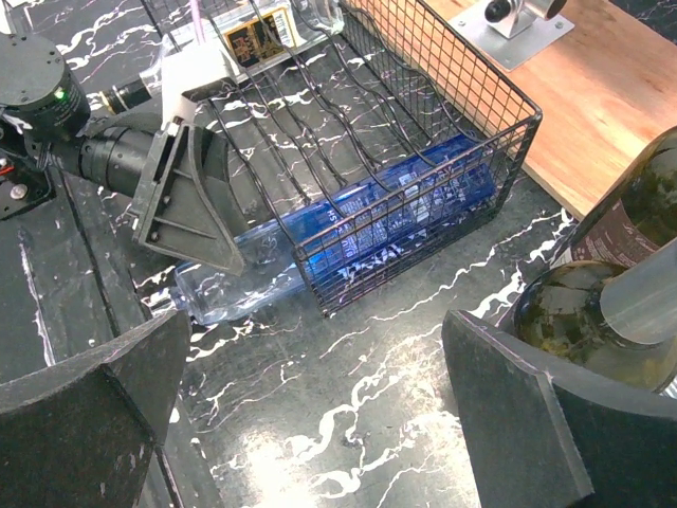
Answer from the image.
Seen from the camera, the spot at <55, 250> lies at a depth of 49.0 centimetres.
The camera sees the spot at <370, 124> at a depth of 51.1 centimetres.
The direct distance between the spot at <519, 183> and the spot at <605, 96> works out to 13.3 centimetres.
By my estimate, the spot at <519, 183> is 46.6 centimetres from the camera.
The distance between the lens and the spot at <284, 204> is 48.2 centimetres.
From the camera's viewpoint, the farther of the spot at <605, 96> and the spot at <425, 209> is the spot at <605, 96>.
The spot at <636, 278> lies at a distance from the spot at <284, 204> of about 36.1 centimetres.
